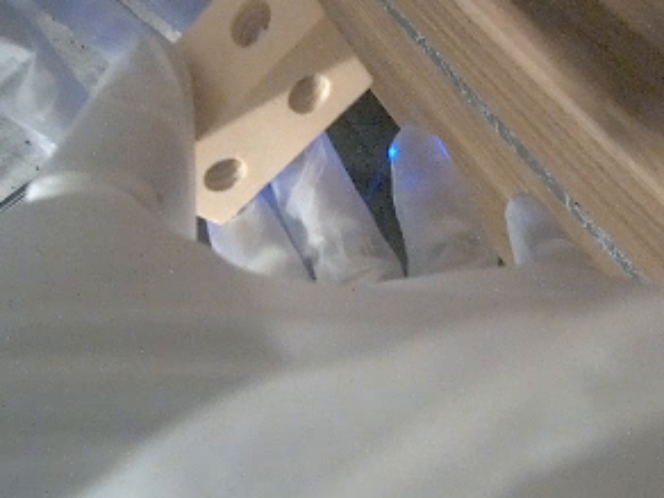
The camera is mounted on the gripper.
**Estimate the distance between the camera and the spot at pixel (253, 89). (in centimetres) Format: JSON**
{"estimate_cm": 11.2}

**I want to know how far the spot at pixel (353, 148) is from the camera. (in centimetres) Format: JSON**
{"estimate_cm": 65.6}

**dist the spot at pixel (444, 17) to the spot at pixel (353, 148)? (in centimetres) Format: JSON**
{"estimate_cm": 37.5}

